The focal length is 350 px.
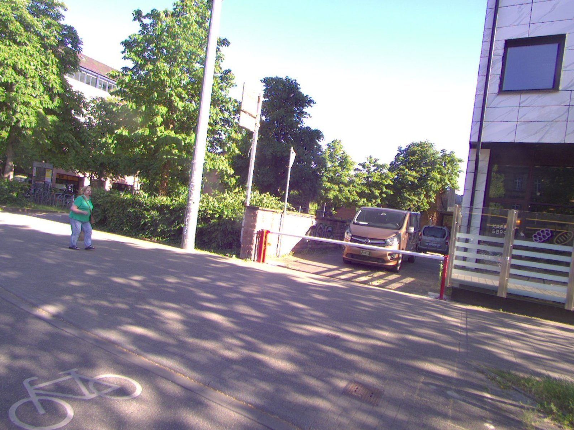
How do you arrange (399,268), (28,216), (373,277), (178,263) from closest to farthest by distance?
1. (178,263)
2. (373,277)
3. (399,268)
4. (28,216)

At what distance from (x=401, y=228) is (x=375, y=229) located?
0.84 meters

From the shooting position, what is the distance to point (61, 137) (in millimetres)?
20041

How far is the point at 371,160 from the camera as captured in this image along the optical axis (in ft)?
118

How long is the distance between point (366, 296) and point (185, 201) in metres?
8.08

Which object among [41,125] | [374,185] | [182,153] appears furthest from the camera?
[374,185]

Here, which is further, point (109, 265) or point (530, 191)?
point (530, 191)

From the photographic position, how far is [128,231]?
13357mm

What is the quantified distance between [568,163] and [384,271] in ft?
21.5

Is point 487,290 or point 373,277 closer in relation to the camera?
point 487,290

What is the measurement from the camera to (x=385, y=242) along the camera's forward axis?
10.8 m

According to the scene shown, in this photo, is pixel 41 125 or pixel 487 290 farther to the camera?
pixel 41 125

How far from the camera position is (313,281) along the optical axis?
859 centimetres

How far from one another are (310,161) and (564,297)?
17205mm

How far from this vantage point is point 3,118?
17.6 meters

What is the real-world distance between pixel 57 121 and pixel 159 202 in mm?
11829

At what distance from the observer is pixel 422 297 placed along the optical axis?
820 centimetres

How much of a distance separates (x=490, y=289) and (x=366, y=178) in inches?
1191

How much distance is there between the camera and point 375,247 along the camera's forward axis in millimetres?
9019

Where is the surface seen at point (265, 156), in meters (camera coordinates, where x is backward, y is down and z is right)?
(-23.83, -3.77, -1.46)

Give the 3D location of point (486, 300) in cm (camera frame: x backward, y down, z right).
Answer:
(-781, 182, 442)

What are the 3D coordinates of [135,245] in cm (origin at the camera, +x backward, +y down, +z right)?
(-1106, 92, -477)

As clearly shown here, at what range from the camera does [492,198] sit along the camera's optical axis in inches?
473
